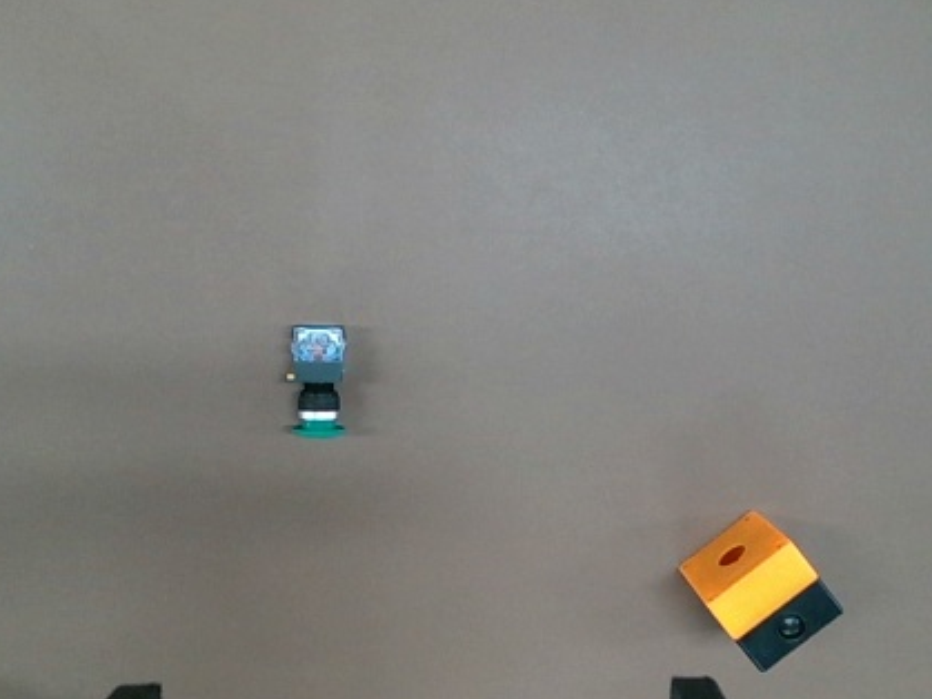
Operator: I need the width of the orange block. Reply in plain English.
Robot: Somewhere near 7.0cm.
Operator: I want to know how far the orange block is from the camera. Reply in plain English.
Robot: That's 58.1cm.
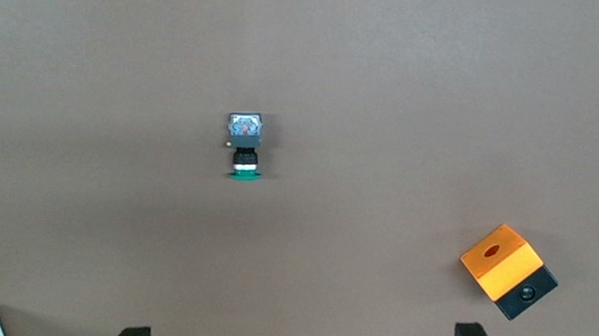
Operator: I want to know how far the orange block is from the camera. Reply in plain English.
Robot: That's 58.0cm.
